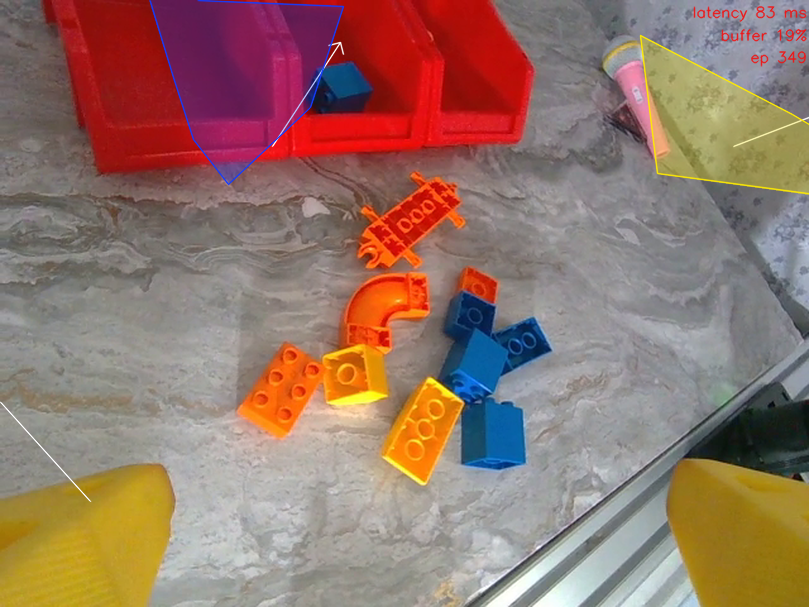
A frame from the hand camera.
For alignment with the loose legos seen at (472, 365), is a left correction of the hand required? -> no
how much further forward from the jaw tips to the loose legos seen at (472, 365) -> about 8.8 inches
